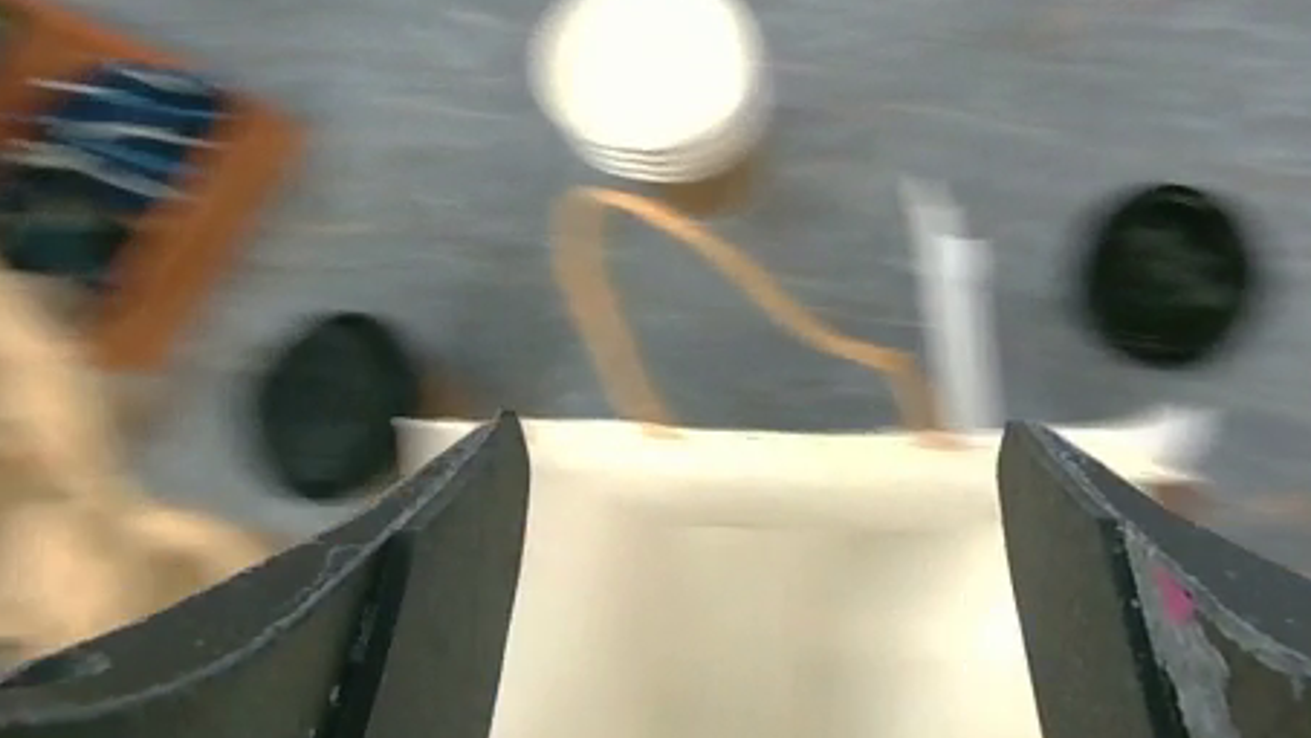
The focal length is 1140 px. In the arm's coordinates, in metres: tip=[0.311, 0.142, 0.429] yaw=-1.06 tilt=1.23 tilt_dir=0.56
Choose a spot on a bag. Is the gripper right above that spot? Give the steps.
Bag: at (765, 658)
Where the gripper would land: (892, 639)
Error right in the picture ~ -0.060 m
Error up in the picture ~ -0.007 m
Picture right, in the arm's axes = (cos(yaw), sin(yaw)) = (cos(-1.06), sin(-1.06)) = (0.489, -0.872)
Picture up, in the arm's axes = (-sin(yaw), cos(yaw)) = (0.872, 0.489)
Move = error right * picture right + error up * picture up = -0.060 * (0.489, -0.872) + (-0.007) * (0.872, 0.489) = (-0.035, 0.049) m
Target = tip + move = (0.311, 0.142) + (-0.035, 0.049) = (0.276, 0.191) m
Distance to move = sqrt((-0.035)**2 + 0.049**2) = 0.060 m
Lined up (within 0.02 m)? 0.060 >= 0.02, so no
